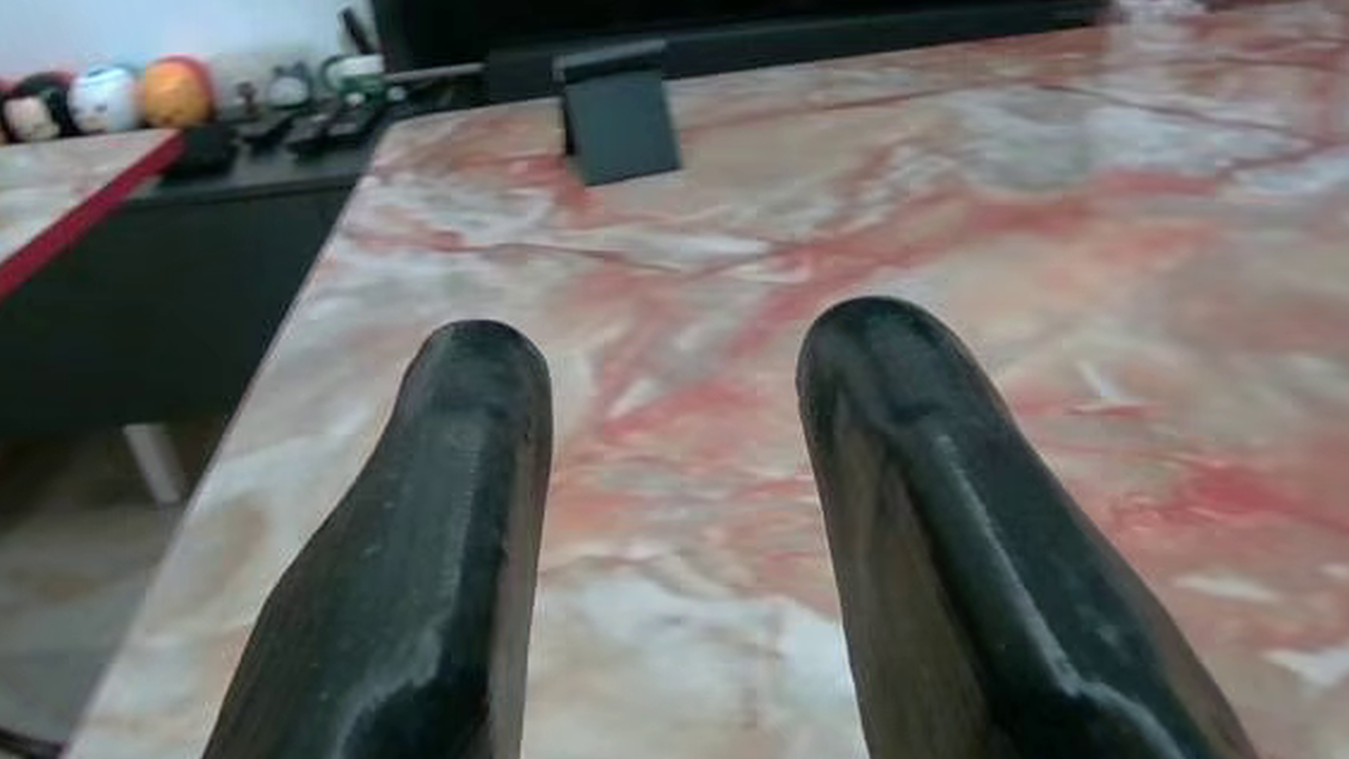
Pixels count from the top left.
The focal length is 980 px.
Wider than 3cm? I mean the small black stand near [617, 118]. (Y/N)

Y.

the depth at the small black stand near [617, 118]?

61.1cm.

